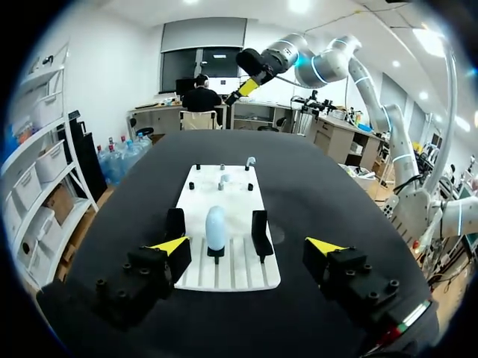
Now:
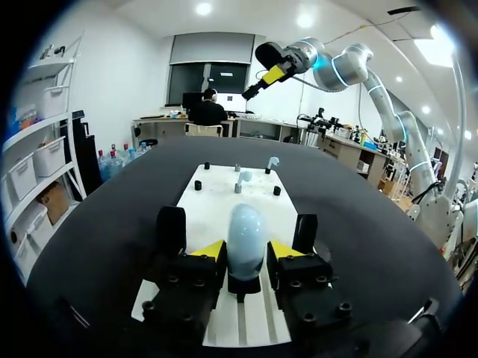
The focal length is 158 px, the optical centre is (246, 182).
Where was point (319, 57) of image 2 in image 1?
[300, 56]
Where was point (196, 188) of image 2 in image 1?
[190, 188]
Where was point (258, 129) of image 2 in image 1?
[252, 111]
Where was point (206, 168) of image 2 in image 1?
[197, 168]
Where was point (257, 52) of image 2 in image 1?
[237, 58]
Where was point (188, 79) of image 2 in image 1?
[181, 64]
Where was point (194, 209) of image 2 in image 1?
[189, 204]
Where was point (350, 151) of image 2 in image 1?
[343, 134]
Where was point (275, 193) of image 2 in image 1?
[249, 189]
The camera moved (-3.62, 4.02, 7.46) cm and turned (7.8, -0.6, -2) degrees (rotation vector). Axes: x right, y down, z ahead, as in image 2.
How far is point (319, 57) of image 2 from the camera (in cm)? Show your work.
Match in image 1: (300, 56)
Lens distortion: too large to triangulate
Estimated depth ≈ 32.5 cm
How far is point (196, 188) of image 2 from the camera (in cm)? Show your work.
Match in image 1: (190, 188)
Lens distortion: small
With the camera's turn undone = (190, 188) rotated by (-7.8, 0.6, 2) degrees = (191, 208)
Parallax in y = 208 - 188 = 20 px
Pixels from centre = 208 - 182 = 26 px
Depth = (focal length × move down - pixels from centre × move ahead) / parallax = (158 × 4.02 - 26 × 7.46) / 20 = (635.16 - 193.96) / 20 = 441.2 / 20 = 22.1 cm
